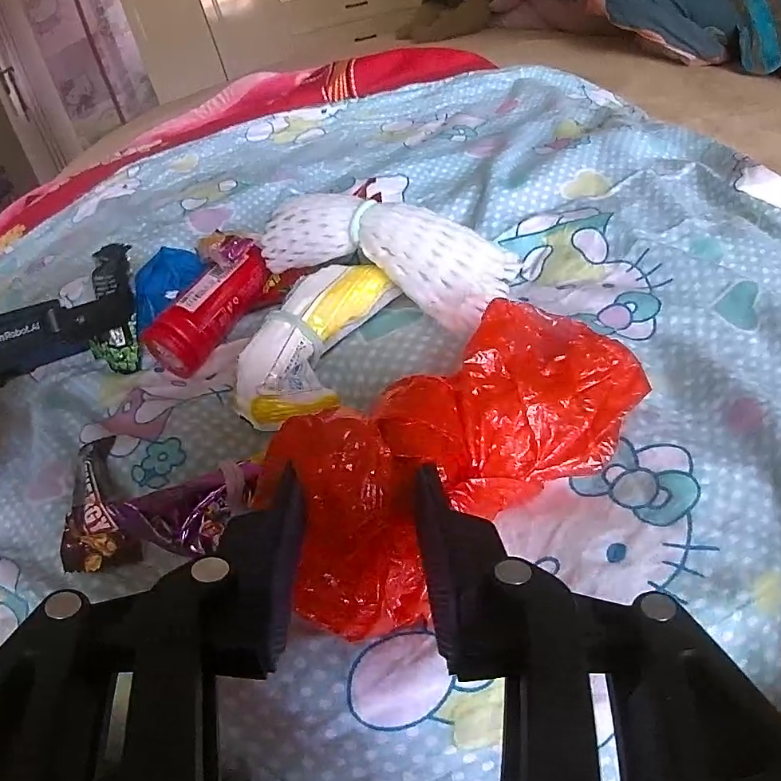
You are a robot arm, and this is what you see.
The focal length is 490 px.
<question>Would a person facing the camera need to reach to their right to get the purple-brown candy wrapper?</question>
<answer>Yes</answer>
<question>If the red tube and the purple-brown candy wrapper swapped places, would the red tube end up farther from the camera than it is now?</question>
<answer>No</answer>
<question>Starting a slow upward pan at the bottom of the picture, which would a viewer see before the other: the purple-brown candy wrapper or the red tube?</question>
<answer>The purple-brown candy wrapper</answer>
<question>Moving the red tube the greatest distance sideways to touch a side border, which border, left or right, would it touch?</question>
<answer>Right</answer>
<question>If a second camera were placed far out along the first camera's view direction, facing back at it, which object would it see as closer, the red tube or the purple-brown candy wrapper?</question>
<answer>The red tube</answer>
